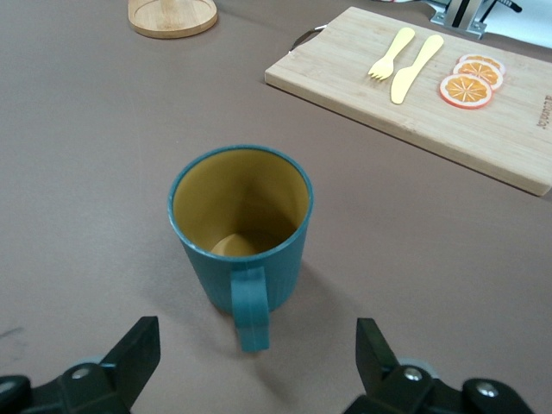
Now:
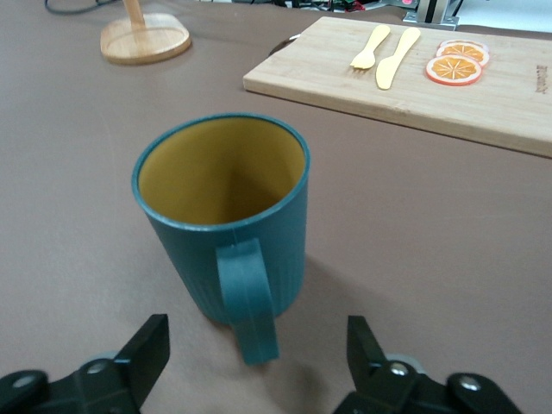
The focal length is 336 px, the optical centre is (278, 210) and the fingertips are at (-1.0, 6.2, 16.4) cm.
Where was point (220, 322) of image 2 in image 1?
[224, 311]
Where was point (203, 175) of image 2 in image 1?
[222, 191]
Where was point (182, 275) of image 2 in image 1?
[199, 276]
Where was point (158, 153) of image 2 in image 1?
[187, 178]
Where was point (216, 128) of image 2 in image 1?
[236, 157]
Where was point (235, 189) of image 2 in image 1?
[248, 201]
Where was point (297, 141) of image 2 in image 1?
[305, 182]
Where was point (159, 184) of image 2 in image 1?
[186, 201]
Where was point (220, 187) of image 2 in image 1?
[234, 199]
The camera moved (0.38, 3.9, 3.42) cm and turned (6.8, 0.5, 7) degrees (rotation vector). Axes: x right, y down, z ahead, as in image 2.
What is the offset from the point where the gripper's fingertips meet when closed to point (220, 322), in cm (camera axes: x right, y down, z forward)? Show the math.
Match in image 1: (224, 311)
Lens distortion: small
Without the rotation = (224, 311) rotated by (-6.8, -0.5, -7) degrees = (234, 363)
Shift in y = 363 − 322 = 41 px
Pixels from centre = 363 − 210 = 153 px
Depth = (focal length × move down − pixels from centre × move ahead) ÷ shift = (336 × 3.9 − 153 × 3.42) ÷ 41 = (1310.4 − 523.26) ÷ 41 = 787.14 ÷ 41 = 19.2 cm
Right of the camera = (x − centre x) × depth ÷ focal length = (220 − 278) × 19.2 ÷ 336 = -3.3 cm
Down from the camera = (y − centre y) × depth ÷ focal length = (322 − 210) × 19.2 ÷ 336 = 6.4 cm
From the fingertips = (right, down, depth) − fingertips = (-3.3, 6.4, 19.2) − (-1.0, 6.2, 16.4) = (-2.3, 0.2, 2.8) cm
Between the fingers? no
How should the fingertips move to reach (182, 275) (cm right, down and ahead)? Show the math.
Match in image 1: (199, 276)
Lens distortion: small
Without the rotation = (199, 276) rotated by (-6.8, -0.5, -7) degrees = (205, 328)
Shift in y = 328 − 275 = 53 px
Pixels from centre = 328 − 210 = 118 px
Depth = (focal length × move down − pixels from centre × move ahead) ÷ shift = (336 × 3.9 − 118 × 3.42) ÷ 53 = (1310.4 − 403.56) ÷ 53 = 906.84 ÷ 53 = 17.1 cm
Right of the camera = (x − centre x) × depth ÷ focal length = (182 − 278) × 17.1 ÷ 336 = -4.9 cm
Down from the camera = (y − centre y) × depth ÷ focal length = (275 − 210) × 17.1 ÷ 336 = 3.3 cm
From the fingertips = (right, down, depth) − fingertips = (-4.9, 3.3, 17.1) − (-1.0, 6.2, 16.4) = (-3.9, -2.9, 0.7) cm
Between the fingers? no
